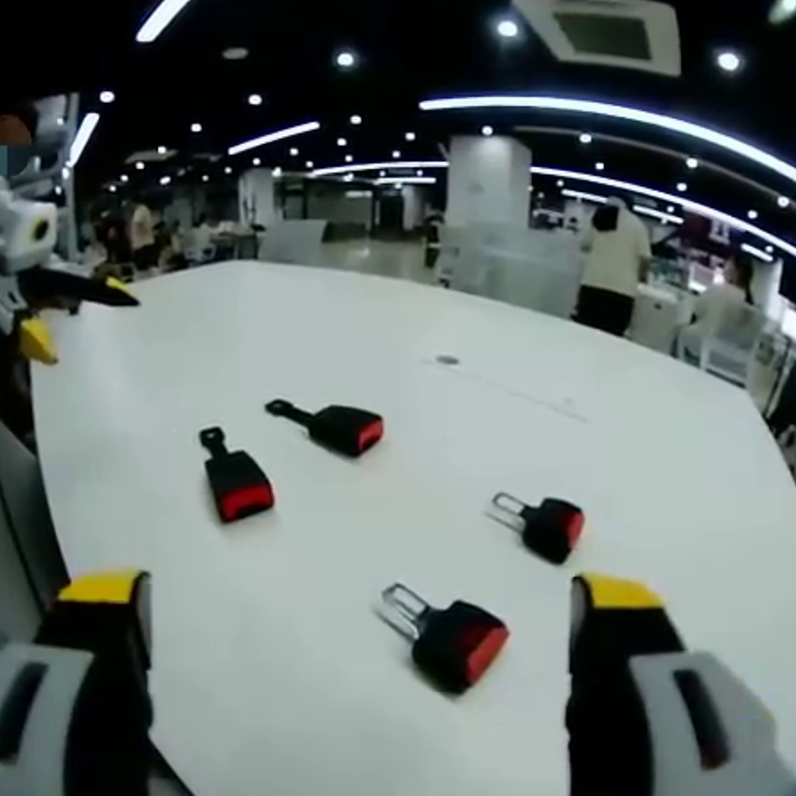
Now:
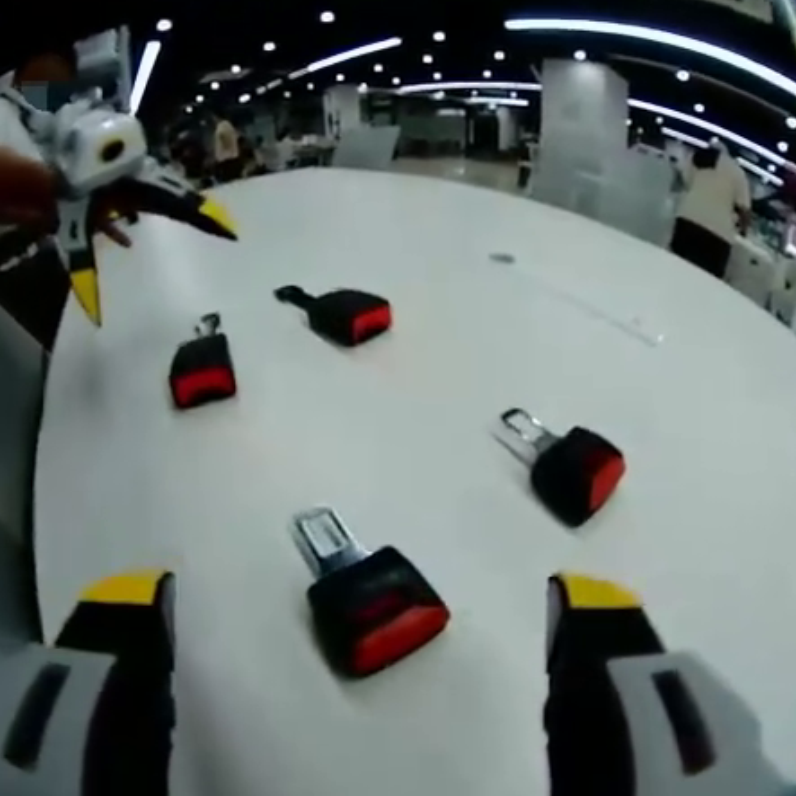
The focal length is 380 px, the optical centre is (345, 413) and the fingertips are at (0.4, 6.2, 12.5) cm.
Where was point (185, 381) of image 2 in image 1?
[231, 499]
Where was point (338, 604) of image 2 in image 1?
[442, 642]
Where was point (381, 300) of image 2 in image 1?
[375, 416]
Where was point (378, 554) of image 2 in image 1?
[453, 606]
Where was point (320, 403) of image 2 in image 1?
[350, 507]
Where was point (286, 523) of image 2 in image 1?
[366, 602]
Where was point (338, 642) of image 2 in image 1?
[444, 670]
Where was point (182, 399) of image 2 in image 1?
[228, 514]
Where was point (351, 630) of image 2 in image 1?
[457, 657]
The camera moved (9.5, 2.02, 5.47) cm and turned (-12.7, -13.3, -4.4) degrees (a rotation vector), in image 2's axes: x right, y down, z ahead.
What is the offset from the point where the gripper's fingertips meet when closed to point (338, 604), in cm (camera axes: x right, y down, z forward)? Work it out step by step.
In image 1: (442, 642)
Lens distortion: too large to triangulate
Depth by eye: about 14.0 cm
Right of the camera: about -0.3 cm
Down from the camera: about 7.7 cm
Offset = (right, down, depth) - fingertips = (-0.3, 7.7, 14.0) - (0.4, 6.2, 12.5) = (-0.7, 1.5, 1.5) cm
Would the fingertips close on that exact spot? maybe
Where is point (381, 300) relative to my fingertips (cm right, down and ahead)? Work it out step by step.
In image 1: (375, 416)
Lens distortion: small
Corrected for the turn = (375, 416) rotated by (12.7, 13.3, 4.4) degrees = (472, 334)
Parallax in x = 472 - 381 = 91 px
Pixels from centre = 472 - 345 = 127 px
Depth = (focal length * move right - pixels from centre * move ahead) / parallax = (380 * 9.5 - 127 * 5.47) / 91 = (3610 - 694.69) / 91 = 2915.31 / 91 = 32.0 cm
Right of the camera: about 3.1 cm
Down from the camera: about -9.8 cm
Offset = (right, down, depth) - fingertips = (3.1, -9.8, 32.0) - (0.4, 6.2, 12.5) = (2.7, -16.0, 19.5) cm
Would the fingertips close on that exact spot? no
